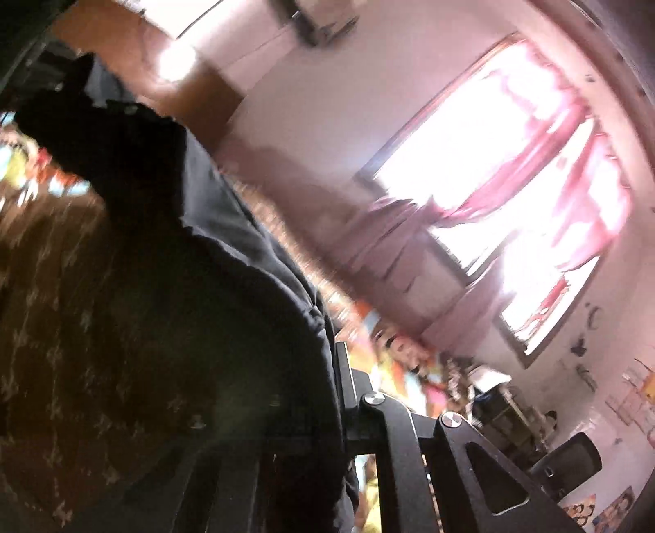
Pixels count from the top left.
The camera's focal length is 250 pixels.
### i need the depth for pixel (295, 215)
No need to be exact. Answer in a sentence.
The distance between the camera and pixel (295, 215) comes out to 1.4 m.

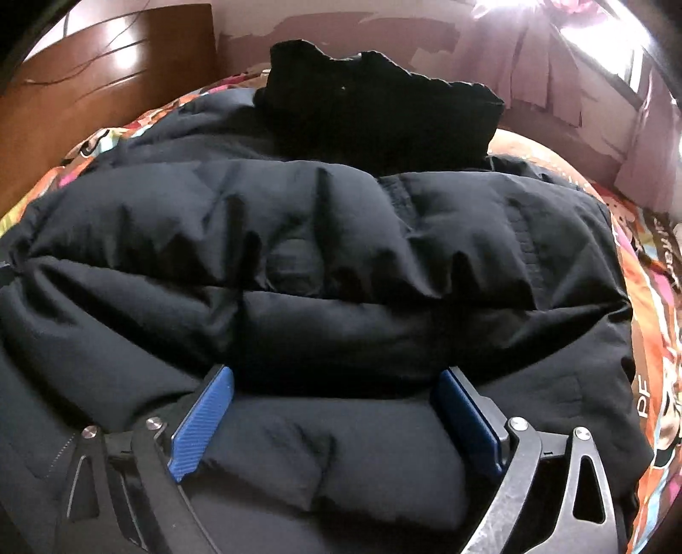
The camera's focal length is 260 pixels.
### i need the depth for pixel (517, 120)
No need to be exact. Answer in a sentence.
The distance between the camera and pixel (517, 120) comes out to 0.5 m.

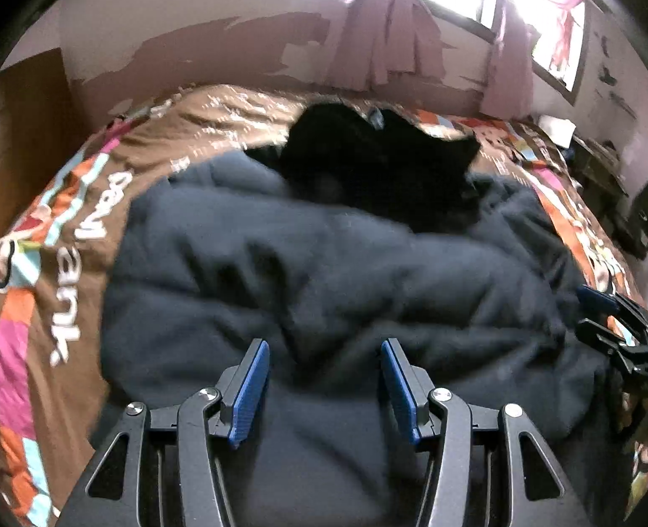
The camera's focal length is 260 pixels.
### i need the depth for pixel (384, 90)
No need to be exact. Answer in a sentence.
The distance between the camera and pixel (384, 90) comes out to 0.7 m.

